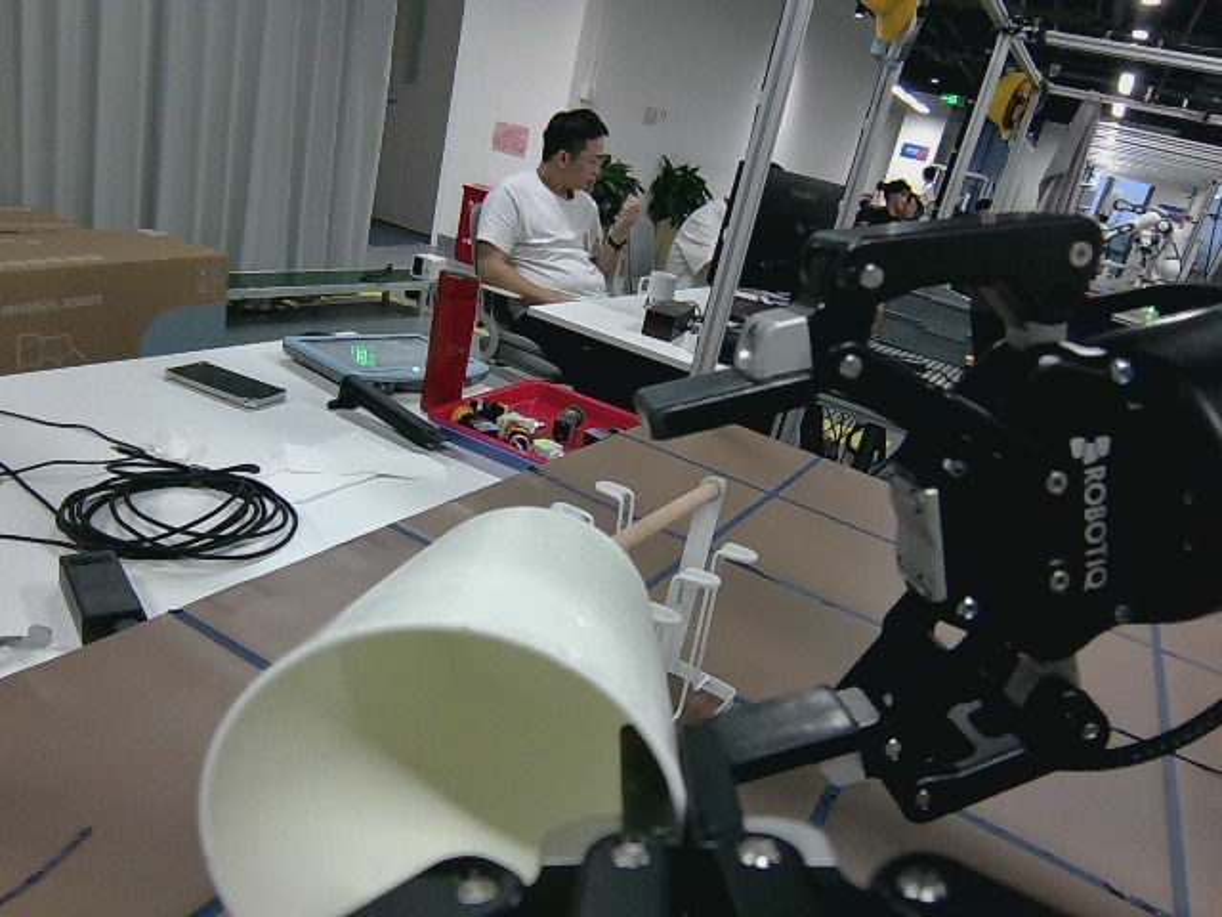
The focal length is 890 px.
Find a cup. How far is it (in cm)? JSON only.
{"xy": [440, 726], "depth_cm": 19.6}
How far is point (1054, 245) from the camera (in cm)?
19.9
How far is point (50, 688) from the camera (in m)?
0.569
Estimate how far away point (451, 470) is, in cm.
120.8
